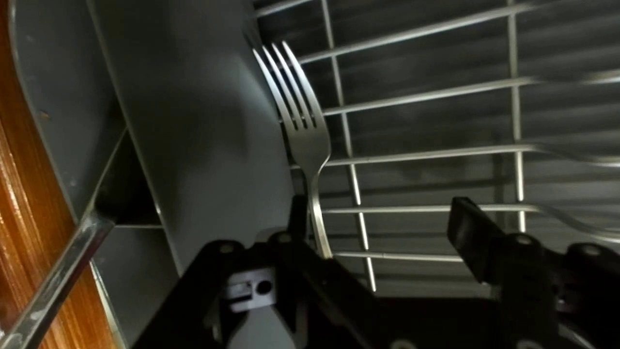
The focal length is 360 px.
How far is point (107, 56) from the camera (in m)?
0.12
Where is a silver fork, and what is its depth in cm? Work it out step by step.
Position in the image: (304, 124)
Endpoints: (292, 154), (330, 141)
Apparent size = √((330 − 292)² + (154 − 141)²) = 40 px
Real size ≈ 2.6 cm
Depth = focal length × real size / apparent size = 360 × 2.6 / 40 = 23.4 cm
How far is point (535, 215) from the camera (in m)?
0.20
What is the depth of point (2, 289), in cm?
20.1
